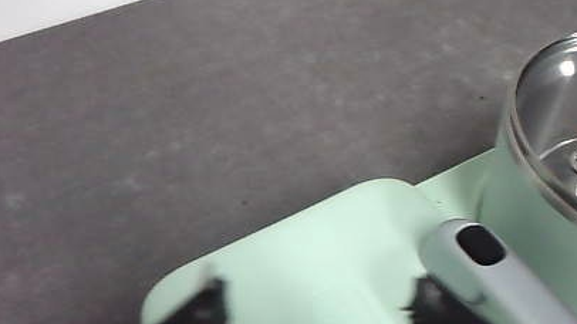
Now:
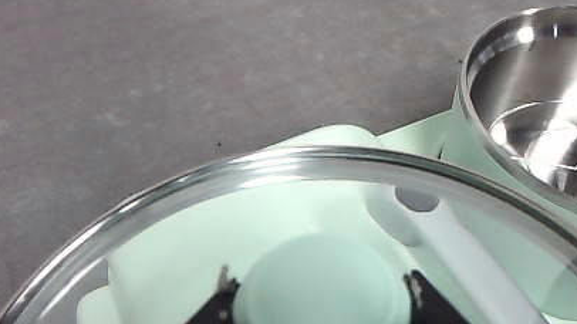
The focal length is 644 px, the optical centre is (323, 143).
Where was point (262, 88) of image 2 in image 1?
[283, 140]
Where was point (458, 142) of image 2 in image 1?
[511, 193]
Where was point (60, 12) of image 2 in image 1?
[67, 74]
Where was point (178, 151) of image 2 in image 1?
[203, 213]
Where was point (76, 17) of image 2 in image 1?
[84, 79]
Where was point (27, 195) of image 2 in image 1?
[50, 272]
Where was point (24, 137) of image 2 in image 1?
[41, 209]
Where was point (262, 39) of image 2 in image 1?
[277, 88]
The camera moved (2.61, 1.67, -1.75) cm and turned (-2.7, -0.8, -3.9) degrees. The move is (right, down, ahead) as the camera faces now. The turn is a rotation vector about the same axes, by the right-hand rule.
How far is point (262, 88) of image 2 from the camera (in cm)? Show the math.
In image 1: (283, 140)
Lens distortion: small
Corrected for the turn = (283, 140) rotated by (2.7, 0.8, 3.9) degrees = (293, 107)
Shift in x = 293 - 262 = 31 px
Pixels from centre = 293 - 323 = -30 px
Depth = (focal length * move right - pixels from centre * move ahead) / shift = (644 * 2.61 - (-30) * (-1.75)) / 31 = (1680.84 - 52.5) / 31 = 1628.34 / 31 = 52.5 cm
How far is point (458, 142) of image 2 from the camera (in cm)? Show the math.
In image 1: (511, 193)
Lens distortion: small
Corrected for the turn = (511, 193) rotated by (2.7, 0.8, 3.9) degrees = (517, 176)
Shift in x = 517 - 458 = 59 px
Pixels from centre = 517 - 323 = 194 px
Depth = (focal length * move right - pixels from centre * move ahead) / shift = (644 * 2.61 - 194 * (-1.75)) / 59 = (1680.84 - (-339.5)) / 59 = 2020.34 / 59 = 34.2 cm
